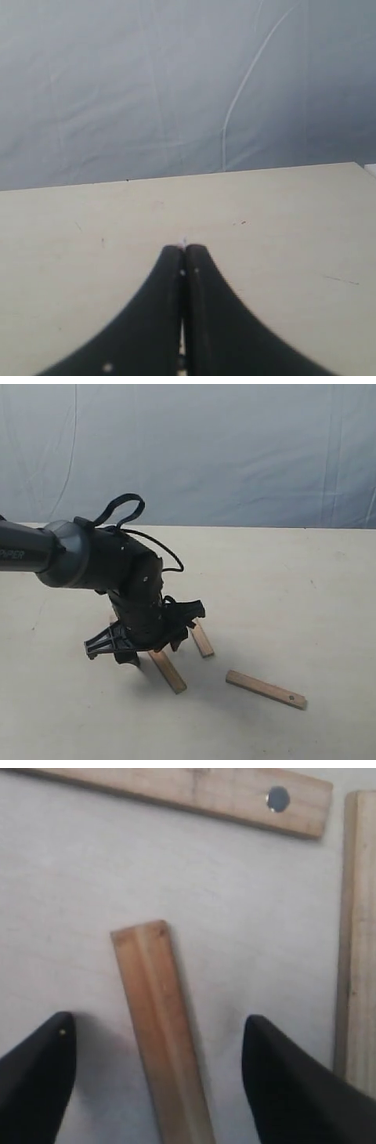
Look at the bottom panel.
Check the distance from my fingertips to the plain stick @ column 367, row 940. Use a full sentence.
The plain stick @ column 367, row 940 is located 8 cm from the end effector's fingertips.
